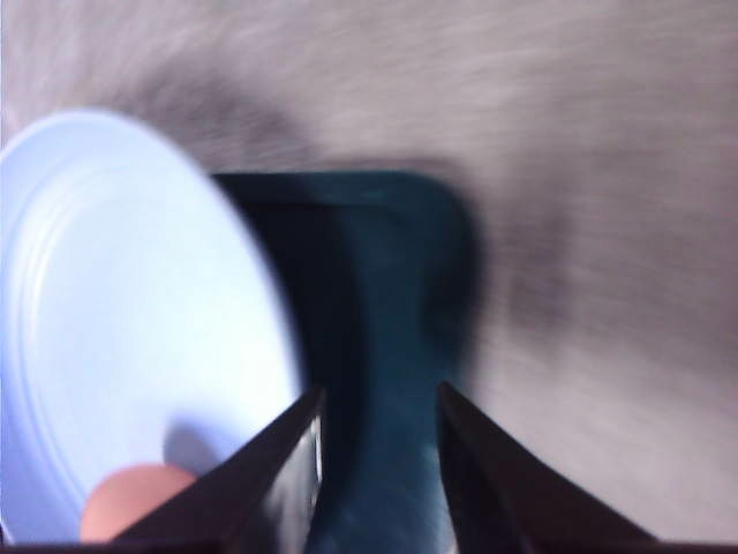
pinkish-brown egg pixel: <133, 502>
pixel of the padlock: No padlock in this image.
light-blue plate position in the image: <114, 290>
